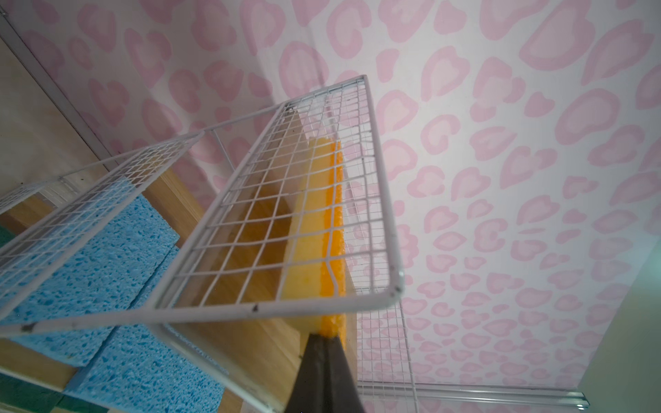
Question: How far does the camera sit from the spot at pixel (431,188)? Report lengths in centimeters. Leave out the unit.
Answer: 41.7

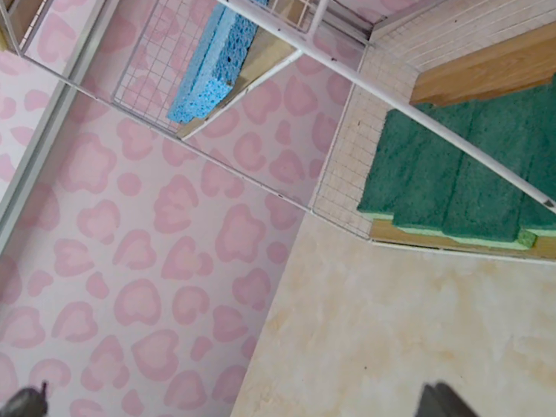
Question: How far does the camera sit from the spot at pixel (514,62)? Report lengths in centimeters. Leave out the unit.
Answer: 45.3

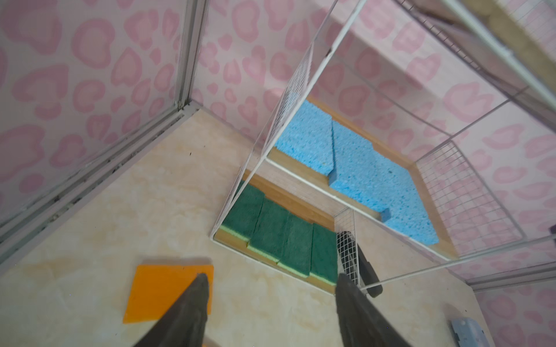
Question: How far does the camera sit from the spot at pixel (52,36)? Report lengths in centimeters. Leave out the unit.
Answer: 24.3

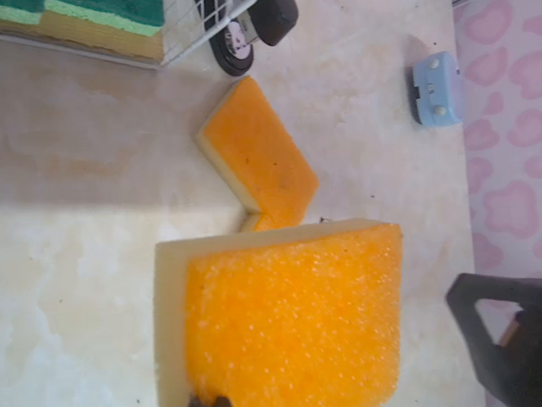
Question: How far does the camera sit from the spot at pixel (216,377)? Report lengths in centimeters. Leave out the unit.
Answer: 9.4

